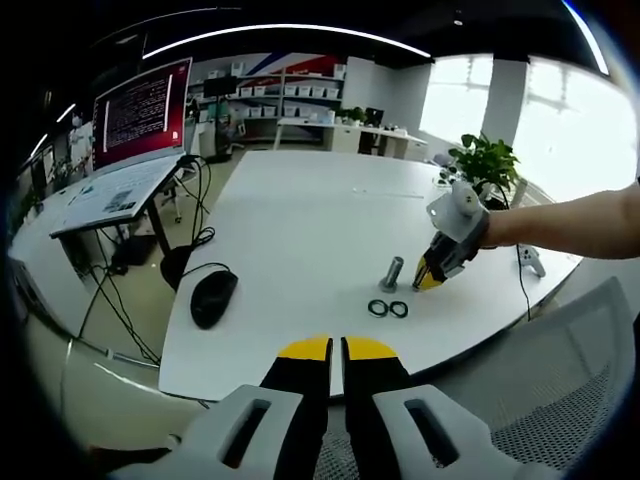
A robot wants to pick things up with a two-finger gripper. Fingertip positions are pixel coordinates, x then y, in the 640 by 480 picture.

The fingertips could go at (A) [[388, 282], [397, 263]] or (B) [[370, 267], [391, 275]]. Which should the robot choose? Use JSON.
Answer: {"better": "A", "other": "finger_hits_object"}

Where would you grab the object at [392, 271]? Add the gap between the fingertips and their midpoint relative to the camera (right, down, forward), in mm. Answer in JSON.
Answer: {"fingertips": [[383, 269], [403, 277]], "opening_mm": 39, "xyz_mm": [104, 51, 356]}

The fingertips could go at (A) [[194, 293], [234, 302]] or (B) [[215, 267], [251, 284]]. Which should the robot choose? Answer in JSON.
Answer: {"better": "A", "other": "slips"}

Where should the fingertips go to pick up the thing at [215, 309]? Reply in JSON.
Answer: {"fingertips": [[189, 305], [235, 305]]}

